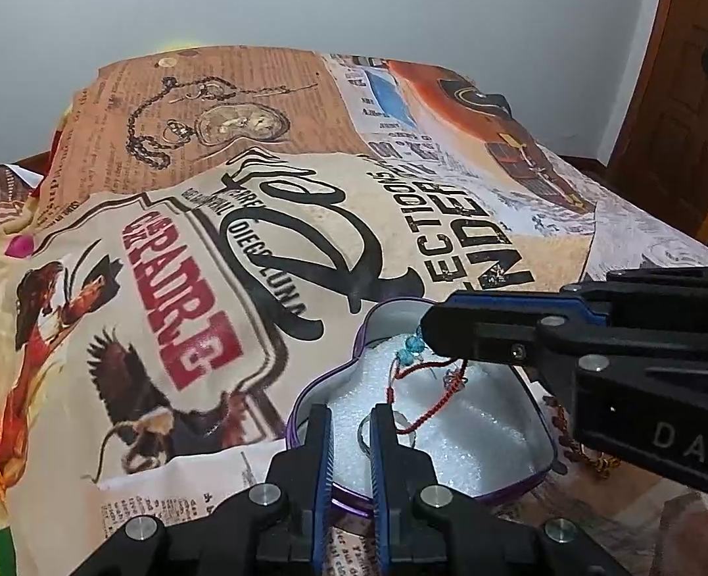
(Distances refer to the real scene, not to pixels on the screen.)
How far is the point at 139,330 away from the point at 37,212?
31.1 centimetres

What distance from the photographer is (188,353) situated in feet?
0.58

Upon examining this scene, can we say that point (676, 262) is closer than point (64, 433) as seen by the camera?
No

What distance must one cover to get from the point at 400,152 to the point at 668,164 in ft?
6.05

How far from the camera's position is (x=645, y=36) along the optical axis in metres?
1.36

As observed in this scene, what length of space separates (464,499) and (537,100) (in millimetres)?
1987

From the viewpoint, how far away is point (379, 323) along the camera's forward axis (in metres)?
0.18

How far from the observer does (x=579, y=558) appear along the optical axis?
0.05 meters

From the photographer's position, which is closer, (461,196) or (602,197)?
(461,196)

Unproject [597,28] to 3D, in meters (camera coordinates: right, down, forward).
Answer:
(1.156, -1.271, 1.376)

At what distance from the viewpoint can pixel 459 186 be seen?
0.33 meters

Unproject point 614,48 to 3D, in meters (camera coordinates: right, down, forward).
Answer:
(1.311, -1.251, 1.470)

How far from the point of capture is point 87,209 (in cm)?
34.8

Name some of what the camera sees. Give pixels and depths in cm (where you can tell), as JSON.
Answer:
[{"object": "silver ring", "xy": [364, 435]}, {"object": "heart-shaped purple tin", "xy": [542, 451], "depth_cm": 13.3}, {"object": "wooden door", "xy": [703, 56]}, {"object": "printed bedspread", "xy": [287, 207], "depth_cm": 25.7}]

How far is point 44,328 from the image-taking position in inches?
8.56

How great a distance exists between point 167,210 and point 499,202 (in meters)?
0.29

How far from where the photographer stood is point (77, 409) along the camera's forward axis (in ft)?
0.55

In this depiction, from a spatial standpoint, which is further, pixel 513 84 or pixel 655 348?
pixel 513 84
